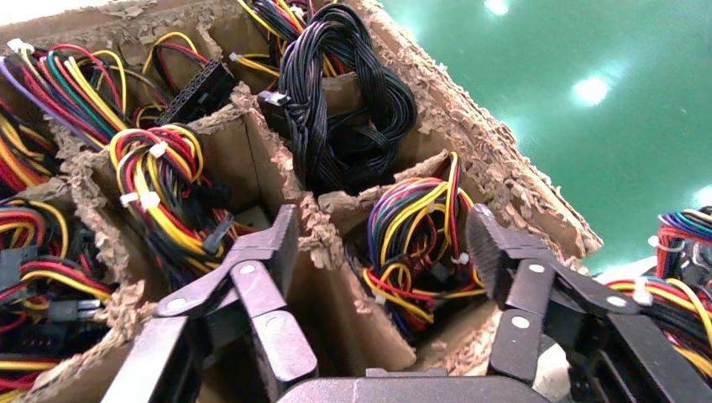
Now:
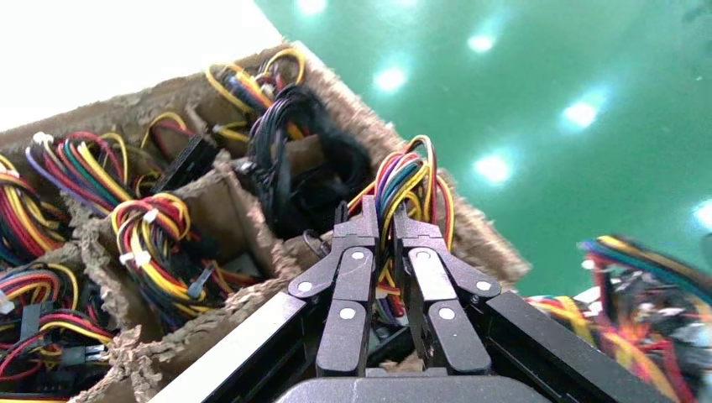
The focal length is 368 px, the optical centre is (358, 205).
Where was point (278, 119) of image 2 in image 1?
[315, 46]
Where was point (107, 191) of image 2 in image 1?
[103, 119]
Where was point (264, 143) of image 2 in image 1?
[298, 72]
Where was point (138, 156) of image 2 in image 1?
[138, 83]
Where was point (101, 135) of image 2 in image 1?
[93, 52]
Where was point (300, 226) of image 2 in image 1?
[333, 178]
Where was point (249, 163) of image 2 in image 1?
[282, 95]
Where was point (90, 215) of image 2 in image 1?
[81, 147]
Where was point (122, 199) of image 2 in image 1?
[120, 130]
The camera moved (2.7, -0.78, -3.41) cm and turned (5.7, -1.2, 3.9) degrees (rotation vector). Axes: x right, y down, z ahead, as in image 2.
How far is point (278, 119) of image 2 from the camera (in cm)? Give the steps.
Match in image 1: (315, 46)
Lens distortion: small
Without the rotation = (315, 46) rotated by (-5.7, 1.2, -3.9) degrees = (315, 91)
Shift in x = 315 - 278 = 37 px
Pixels from centre = 315 - 358 = -43 px
Depth = (focal length * move right - pixels from centre * move ahead) / shift = (368 * 2.7 - (-43) * (-3.41)) / 37 = (993.6 - 146.63) / 37 = 846.97 / 37 = 22.9 cm
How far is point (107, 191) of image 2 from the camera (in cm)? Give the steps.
Match in image 1: (103, 119)
Lens distortion: small
Without the rotation = (103, 119) rotated by (-5.7, 1.2, -3.9) degrees = (114, 174)
Shift in y = 174 - 191 = -17 px
Pixels from centre = 174 - 205 = -31 px
Depth = (focal length * move down - pixels from centre * move ahead) / shift = (368 * (-0.78) - (-31) * (-3.41)) / (-17) = (-287.04 - 105.71) / (-17) = -392.75 / (-17) = 23.1 cm
